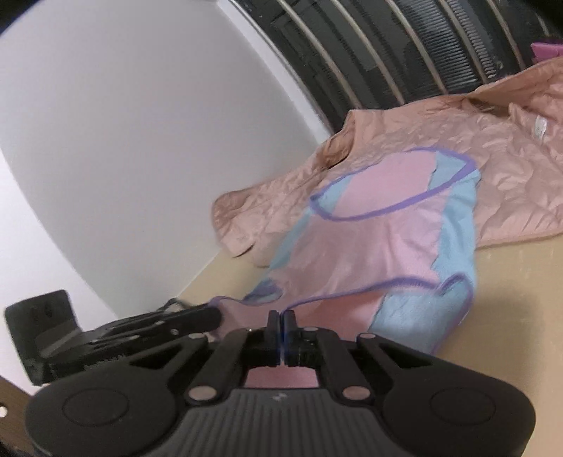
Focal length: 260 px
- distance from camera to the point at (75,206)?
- 42.7 cm
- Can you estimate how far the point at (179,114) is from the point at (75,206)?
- 36.3 cm
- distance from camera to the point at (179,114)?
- 59.2 cm
